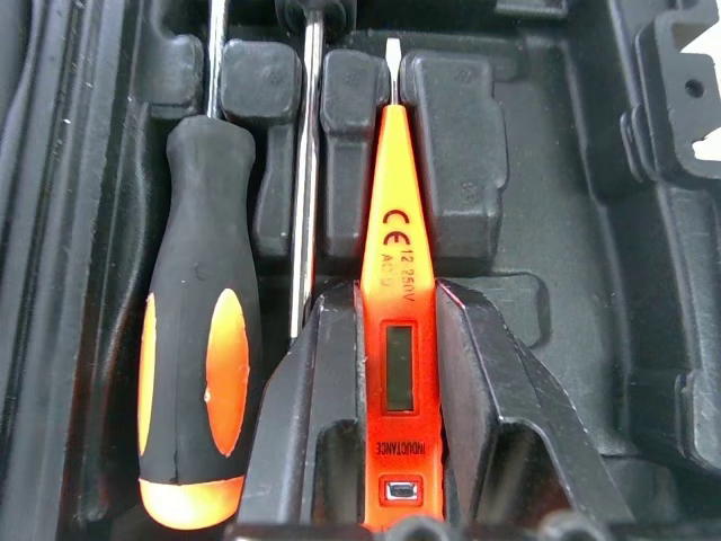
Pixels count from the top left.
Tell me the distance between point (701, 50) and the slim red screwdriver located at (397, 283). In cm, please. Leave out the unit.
9.3
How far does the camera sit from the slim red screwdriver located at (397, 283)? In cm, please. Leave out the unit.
9.3
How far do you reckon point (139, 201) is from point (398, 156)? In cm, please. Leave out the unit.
5.7
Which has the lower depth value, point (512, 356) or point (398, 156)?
point (512, 356)
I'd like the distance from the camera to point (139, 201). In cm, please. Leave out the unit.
9.2
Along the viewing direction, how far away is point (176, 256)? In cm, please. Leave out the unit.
8.9
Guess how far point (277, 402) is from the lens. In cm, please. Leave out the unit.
6.5
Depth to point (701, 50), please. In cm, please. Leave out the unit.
10.5
